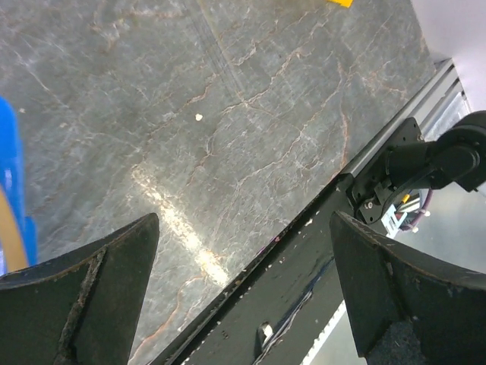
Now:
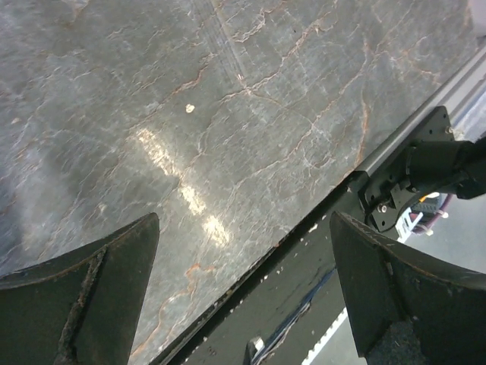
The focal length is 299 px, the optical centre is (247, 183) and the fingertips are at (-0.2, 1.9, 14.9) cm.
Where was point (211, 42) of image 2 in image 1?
[214, 65]
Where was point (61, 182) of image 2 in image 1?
[96, 176]
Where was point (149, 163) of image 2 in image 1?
[167, 161]
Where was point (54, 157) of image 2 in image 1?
[92, 155]
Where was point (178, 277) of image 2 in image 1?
[193, 262]
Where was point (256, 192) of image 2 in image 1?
[257, 188]
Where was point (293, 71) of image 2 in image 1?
[281, 88]
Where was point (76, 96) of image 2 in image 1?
[109, 107]
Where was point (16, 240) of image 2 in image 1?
[60, 223]
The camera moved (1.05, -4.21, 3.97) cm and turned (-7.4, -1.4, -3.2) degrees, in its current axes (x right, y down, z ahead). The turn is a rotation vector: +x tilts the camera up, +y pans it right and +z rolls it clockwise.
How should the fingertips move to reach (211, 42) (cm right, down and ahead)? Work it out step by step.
Match in image 1: (214, 65)
Lens distortion: small
Without the rotation = (214, 65) rotated by (7.4, 1.4, 3.2) degrees = (228, 16)
Disparity in y = 16 - 42 = -26 px
Pixels from centre = 16 - 183 = -167 px
Depth = (focal length · move down - pixels from centre · move ahead) / disparity = (299 · (-4.21) - (-167) · 3.97) / (-26) = (-1258.79 - (-662.99)) / (-26) = -595.8 / (-26) = 22.9 cm
Right of the camera ≈ -2.8 cm
Down from the camera ≈ -11.0 cm
From the fingertips = (right, down, depth) - fingertips = (-2.8, -11.0, 22.9) - (-0.2, 1.9, 14.9) = (-2.6, -12.9, 8.0) cm
Between the fingers? no
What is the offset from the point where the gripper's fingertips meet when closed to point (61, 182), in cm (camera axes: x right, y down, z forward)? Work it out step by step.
Match in image 1: (96, 176)
Lens distortion: small
Without the rotation = (96, 176) rotated by (7.4, 1.4, 3.2) degrees = (105, 129)
Disparity in y = 129 - 182 = -53 px
Pixels from centre = 129 - 183 = -54 px
Depth = (focal length · move down - pixels from centre · move ahead) / disparity = (299 · (-4.21) - (-54) · 3.97) / (-53) = (-1258.79 - (-214.38)) / (-53) = -1044.41 / (-53) = 19.7 cm
Right of the camera ≈ -12.4 cm
Down from the camera ≈ 0.0 cm
From the fingertips = (right, down, depth) - fingertips = (-12.4, 0.0, 19.7) - (-0.2, 1.9, 14.9) = (-12.2, -1.9, 4.8) cm
Between the fingers? no
